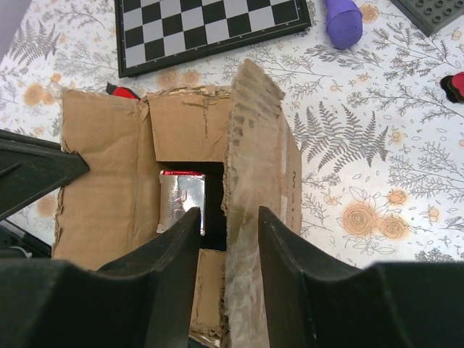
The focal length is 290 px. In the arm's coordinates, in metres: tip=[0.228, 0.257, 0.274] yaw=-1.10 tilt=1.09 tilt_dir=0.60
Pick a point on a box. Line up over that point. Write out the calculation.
Box: at (129, 139)
Spot straight below the gripper: (229, 213)
Offset right in the picture ≈ -0.081 m
Offset up in the picture ≈ 0.056 m
Picture right, in the arm's axes = (cos(yaw), sin(yaw)) = (cos(-1.10), sin(-1.10)) = (0.454, -0.891)
Picture up, in the arm's axes = (-sin(yaw), cos(yaw)) = (0.891, 0.454)
Move = offset right × picture right + offset up × picture up = -0.081 × (0.454, -0.891) + 0.056 × (0.891, 0.454) = (0.013, 0.098) m
New position = tip + move = (0.228, 0.257) + (0.013, 0.098) = (0.241, 0.355) m
Distance to move = √(0.013² + 0.098²) = 0.099 m
Lined up already (within 0.02 m)? 0.099 ≥ 0.02, so no
